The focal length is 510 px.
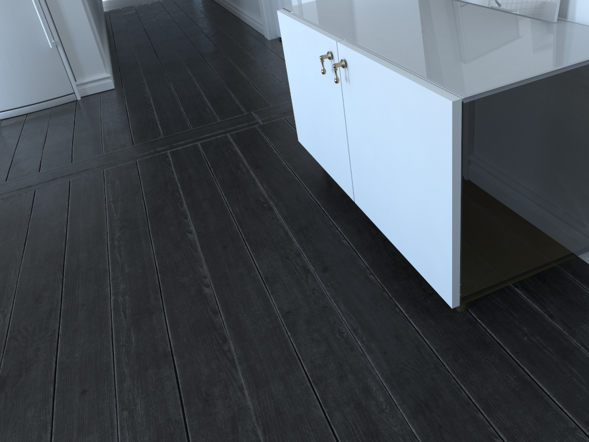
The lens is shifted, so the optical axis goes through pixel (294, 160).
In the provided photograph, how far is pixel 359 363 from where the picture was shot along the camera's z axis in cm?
141

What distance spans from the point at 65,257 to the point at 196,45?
2961mm

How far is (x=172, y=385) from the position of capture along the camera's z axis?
144cm

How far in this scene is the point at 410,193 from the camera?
141cm

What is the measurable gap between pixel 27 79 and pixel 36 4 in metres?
0.53

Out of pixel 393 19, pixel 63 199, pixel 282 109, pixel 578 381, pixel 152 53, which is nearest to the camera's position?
pixel 578 381

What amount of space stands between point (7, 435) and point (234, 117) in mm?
1994

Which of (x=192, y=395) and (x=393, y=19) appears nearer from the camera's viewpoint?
(x=192, y=395)

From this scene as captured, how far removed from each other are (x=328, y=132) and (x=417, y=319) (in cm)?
75

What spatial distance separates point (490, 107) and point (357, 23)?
407 centimetres

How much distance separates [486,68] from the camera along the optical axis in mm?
7770

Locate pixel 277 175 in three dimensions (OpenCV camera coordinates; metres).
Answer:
(-0.08, 0.07, 2.38)

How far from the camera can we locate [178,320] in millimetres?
1657

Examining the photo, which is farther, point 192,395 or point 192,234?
point 192,234

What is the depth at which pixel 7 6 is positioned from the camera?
3.37 metres

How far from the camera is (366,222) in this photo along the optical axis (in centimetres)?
196

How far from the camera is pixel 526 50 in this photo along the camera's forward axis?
24.3 ft

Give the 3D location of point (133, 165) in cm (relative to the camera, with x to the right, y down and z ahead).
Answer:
(-86, 3, 270)

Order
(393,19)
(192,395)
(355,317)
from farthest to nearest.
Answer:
(393,19), (355,317), (192,395)

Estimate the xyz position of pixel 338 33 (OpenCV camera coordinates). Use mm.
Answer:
(523, -1508, 6022)

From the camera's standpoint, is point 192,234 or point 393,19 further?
point 393,19

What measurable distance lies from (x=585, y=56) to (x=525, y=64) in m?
0.82

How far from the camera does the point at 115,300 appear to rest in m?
1.78
